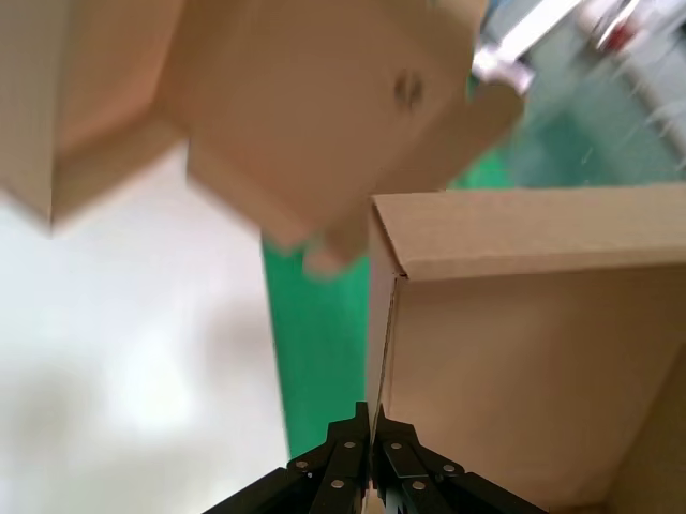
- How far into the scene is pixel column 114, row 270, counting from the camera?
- Roughly 343 millimeters from the viewpoint.
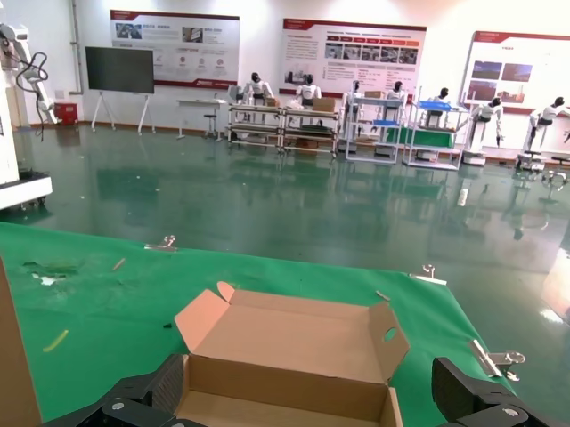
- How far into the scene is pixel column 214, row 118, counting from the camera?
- Roughly 5297 millimeters from the viewpoint.
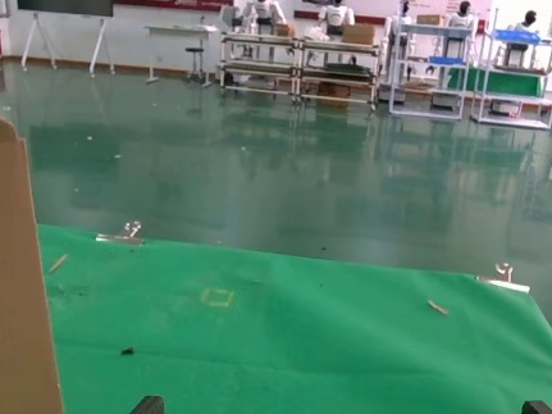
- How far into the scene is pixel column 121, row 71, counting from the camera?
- Roughly 5555 millimeters from the viewpoint.
